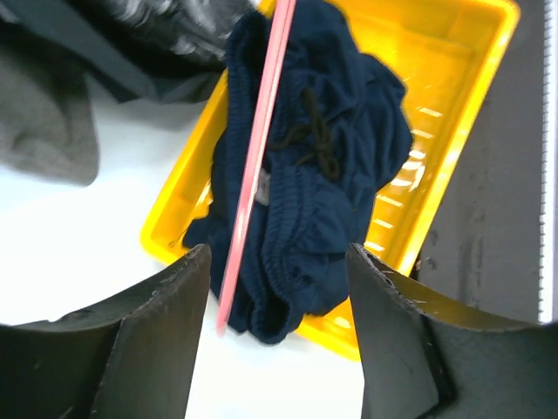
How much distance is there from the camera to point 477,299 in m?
0.342

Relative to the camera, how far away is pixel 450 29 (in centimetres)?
37.3

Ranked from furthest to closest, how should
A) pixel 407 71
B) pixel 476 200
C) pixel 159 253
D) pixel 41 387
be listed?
pixel 407 71
pixel 476 200
pixel 159 253
pixel 41 387

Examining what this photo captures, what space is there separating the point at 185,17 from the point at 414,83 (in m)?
0.280

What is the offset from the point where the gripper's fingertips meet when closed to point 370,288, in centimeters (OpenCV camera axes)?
(3.1, 0.7, -3.9)

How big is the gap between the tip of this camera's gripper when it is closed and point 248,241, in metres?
0.125

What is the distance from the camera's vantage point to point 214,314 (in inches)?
14.70

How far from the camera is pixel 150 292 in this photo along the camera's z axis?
9.2 cm

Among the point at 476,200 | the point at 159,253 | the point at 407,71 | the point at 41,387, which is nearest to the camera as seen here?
the point at 41,387

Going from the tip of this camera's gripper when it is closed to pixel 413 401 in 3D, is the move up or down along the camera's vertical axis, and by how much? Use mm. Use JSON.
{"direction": "down", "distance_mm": 25}

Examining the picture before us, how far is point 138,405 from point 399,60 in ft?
1.382

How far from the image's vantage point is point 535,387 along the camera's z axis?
4.4cm

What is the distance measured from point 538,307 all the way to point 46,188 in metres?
0.573

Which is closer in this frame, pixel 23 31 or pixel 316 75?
pixel 316 75

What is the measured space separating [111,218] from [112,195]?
0.092ft

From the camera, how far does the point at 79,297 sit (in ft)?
1.296

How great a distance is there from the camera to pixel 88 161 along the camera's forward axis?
41.2 centimetres

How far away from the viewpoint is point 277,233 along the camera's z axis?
0.910ft

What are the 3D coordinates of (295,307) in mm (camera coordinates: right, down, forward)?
(10, 74, 266)

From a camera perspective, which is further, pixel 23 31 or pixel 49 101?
pixel 23 31

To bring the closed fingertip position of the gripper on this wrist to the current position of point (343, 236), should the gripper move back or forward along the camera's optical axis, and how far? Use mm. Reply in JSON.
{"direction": "forward", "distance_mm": 142}

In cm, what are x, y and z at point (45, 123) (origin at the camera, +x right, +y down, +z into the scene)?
(-26.7, -10.0, 38.1)

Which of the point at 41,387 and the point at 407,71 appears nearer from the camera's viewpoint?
the point at 41,387

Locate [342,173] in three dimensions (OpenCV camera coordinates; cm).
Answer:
(5.8, -3.7, 32.9)

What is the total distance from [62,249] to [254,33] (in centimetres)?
33.3

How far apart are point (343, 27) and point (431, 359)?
0.364m

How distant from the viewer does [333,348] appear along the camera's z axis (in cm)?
29.8
